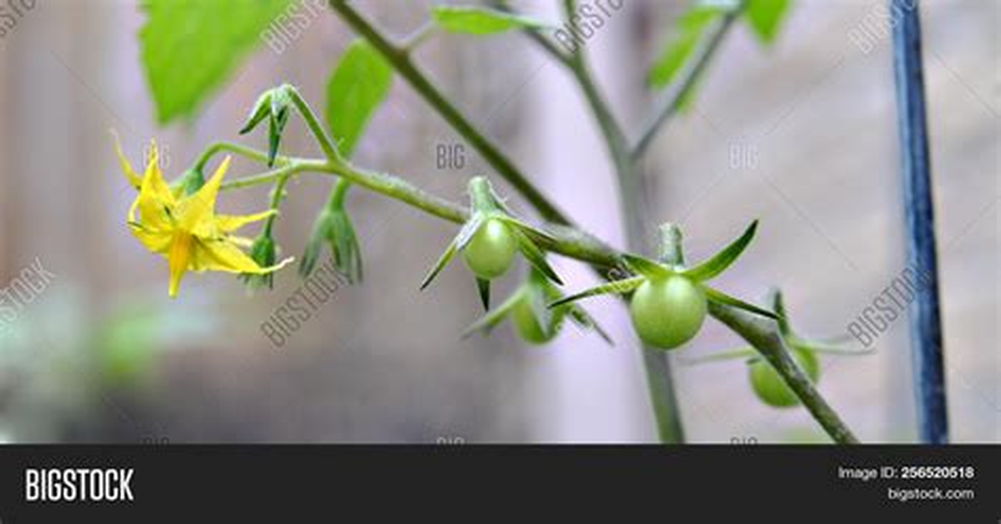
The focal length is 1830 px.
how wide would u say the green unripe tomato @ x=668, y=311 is Something like 1.1 centimeters.
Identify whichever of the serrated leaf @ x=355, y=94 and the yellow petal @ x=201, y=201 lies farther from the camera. the serrated leaf
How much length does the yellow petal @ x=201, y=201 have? About 1.3 centimeters, I think.
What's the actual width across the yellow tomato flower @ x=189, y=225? It measures about 2.3 centimeters.
